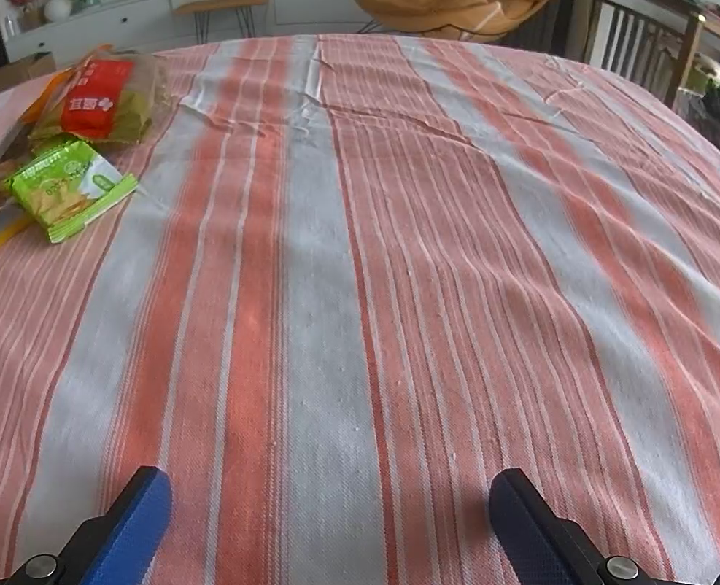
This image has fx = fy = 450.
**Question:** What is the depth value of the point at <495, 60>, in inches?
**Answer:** 16.4 inches

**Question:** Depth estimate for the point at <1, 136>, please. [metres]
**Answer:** 0.297 metres

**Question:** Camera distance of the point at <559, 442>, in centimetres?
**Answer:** 12.4 centimetres

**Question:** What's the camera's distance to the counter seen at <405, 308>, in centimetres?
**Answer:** 16.0 centimetres

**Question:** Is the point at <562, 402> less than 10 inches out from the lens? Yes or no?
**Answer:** Yes

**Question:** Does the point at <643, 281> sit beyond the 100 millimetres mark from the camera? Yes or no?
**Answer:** Yes

